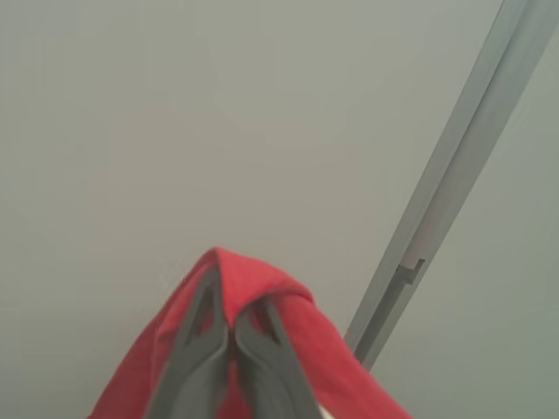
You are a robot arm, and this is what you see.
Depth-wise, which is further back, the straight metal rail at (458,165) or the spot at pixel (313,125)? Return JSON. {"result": "straight metal rail at (458,165)"}
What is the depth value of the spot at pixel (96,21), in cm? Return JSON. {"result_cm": 27.6}
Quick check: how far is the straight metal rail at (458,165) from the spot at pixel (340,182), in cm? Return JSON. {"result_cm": 13.8}
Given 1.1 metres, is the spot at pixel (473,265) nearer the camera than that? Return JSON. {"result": true}
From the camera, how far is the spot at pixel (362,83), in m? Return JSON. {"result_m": 0.370}
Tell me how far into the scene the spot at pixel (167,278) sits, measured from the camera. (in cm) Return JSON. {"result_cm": 37.1}
